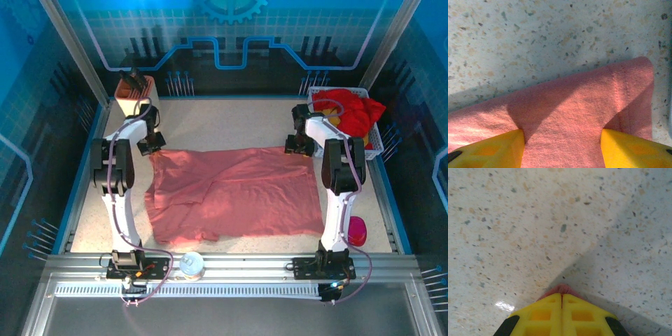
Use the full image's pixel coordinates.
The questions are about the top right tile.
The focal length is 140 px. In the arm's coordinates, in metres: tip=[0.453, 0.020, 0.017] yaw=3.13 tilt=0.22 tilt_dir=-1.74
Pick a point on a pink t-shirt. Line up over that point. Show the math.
Pink t-shirt: pixel (570, 105)
Spot straight below the gripper: (562, 136)
Gap right in the picture ≈ 0.005 m
Gap up in the picture ≈ 0.024 m
Picture right, in the arm's axes = (cos(yaw), sin(yaw)) = (cos(3.13), sin(3.13)) = (-1.000, 0.012)
Picture up, in the arm's axes = (-sin(yaw), cos(yaw)) = (-0.012, -1.000)
Move = gap right * picture right + gap up * picture up = 0.005 * (-1.000, 0.012) + 0.024 * (-0.012, -1.000) = (-0.005, -0.024) m
Goal = tip + move = (0.453, 0.020) + (-0.005, -0.024) = (0.448, -0.004) m
Distance to move = sqrt((-0.005)^2 + (-0.024)^2) = 0.025 m
Lined up before the move (within 0.02 m)? 0.025 >= 0.02, so no
